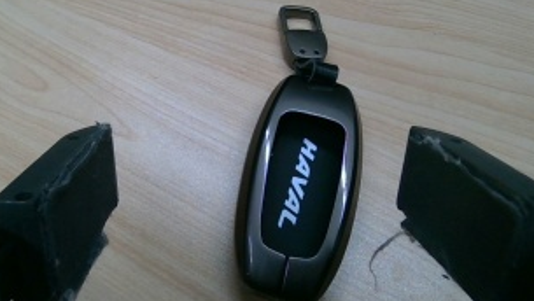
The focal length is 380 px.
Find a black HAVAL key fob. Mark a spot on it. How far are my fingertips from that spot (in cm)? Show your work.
Where the fingertips would meet: pixel (255, 154), depth ≈ 11.2 cm
Black HAVAL key fob: pixel (302, 167), depth ≈ 13.5 cm
Forward = object depth - fingertip depth = 13.5 - 11.2 = 2.3 cm
Right of the fingertips ≈ 1.8 cm
Down from the fingertips ≈ 0.6 cm
Total distance = √(forward² + right² + down²) = √(2.3² + 1.8² + 0.6²) = 3.0 cm
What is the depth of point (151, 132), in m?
0.160
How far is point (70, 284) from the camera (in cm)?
7.3
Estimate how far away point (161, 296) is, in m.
0.124
